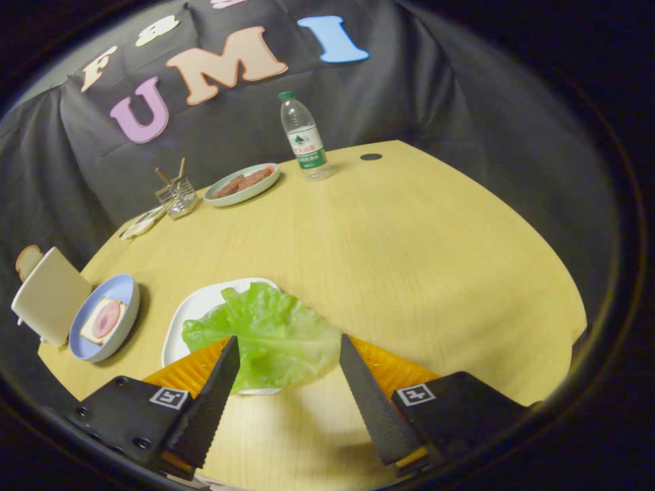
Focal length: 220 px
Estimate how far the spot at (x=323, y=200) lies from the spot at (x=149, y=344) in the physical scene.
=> Approx. 38.8 cm.
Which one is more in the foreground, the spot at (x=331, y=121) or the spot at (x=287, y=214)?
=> The spot at (x=287, y=214).
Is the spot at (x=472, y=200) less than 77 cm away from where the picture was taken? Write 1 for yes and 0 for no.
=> 1
